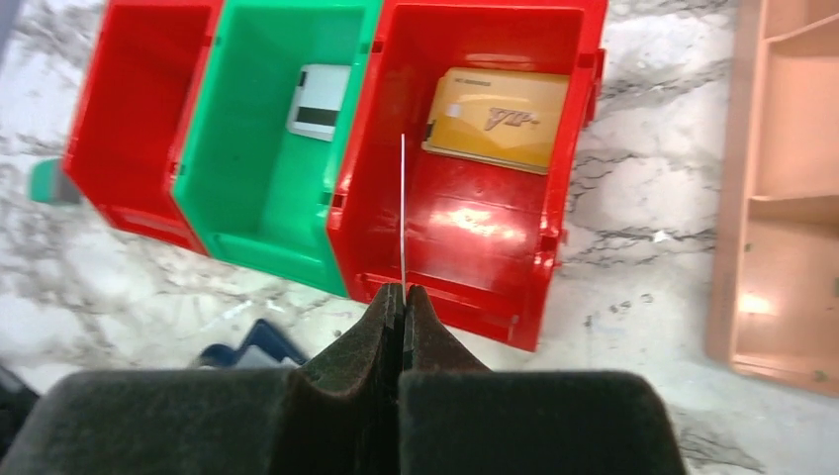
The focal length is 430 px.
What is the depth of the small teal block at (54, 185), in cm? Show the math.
True size ≈ 4.6 cm
Endpoints: (54, 157), (54, 204)
Size in the image = 204 − 157 = 47 px
Depth = focal length × true size / size in the image = 430 × 4.6 / 47 = 42.1 cm
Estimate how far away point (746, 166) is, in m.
0.204
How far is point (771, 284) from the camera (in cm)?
22.6
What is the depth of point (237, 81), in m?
0.294
